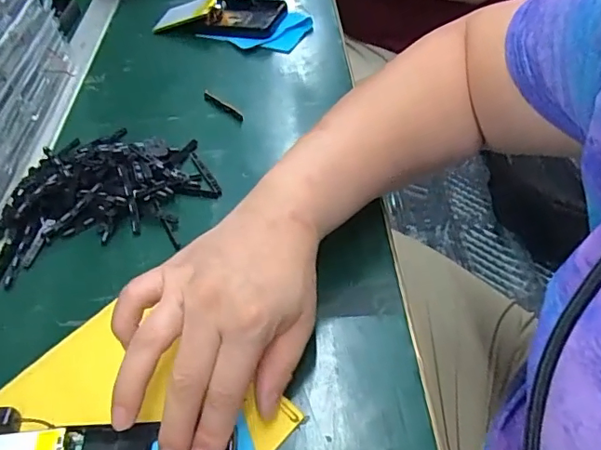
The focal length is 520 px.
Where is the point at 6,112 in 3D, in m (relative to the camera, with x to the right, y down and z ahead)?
(-0.264, -0.102, 0.451)

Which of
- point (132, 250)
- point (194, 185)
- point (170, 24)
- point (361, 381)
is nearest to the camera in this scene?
point (361, 381)

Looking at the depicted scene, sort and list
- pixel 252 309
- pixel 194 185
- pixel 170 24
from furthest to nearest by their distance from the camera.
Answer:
pixel 170 24 → pixel 194 185 → pixel 252 309

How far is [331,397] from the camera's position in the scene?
0.310 meters

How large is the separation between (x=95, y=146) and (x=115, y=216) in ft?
0.356

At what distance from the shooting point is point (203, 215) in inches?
16.43

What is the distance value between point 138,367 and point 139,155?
0.237m

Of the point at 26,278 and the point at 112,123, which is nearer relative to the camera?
the point at 26,278

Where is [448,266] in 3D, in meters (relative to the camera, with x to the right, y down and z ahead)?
(0.173, 0.048, 0.622)

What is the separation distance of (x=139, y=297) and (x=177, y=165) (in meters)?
0.197

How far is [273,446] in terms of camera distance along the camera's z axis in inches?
11.40

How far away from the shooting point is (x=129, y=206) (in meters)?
0.410

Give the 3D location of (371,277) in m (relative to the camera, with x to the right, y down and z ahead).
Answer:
(0.049, 0.037, 0.370)

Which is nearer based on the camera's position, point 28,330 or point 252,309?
point 252,309

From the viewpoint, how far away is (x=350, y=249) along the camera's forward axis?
0.383 metres

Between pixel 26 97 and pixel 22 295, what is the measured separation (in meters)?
0.212

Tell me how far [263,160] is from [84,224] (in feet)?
0.532

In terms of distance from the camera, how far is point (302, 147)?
1.139ft

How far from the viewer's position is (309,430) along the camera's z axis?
0.296m

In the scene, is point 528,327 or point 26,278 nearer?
point 26,278

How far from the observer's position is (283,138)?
0.490 meters

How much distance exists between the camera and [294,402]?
0.309 meters

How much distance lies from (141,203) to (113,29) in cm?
36.0
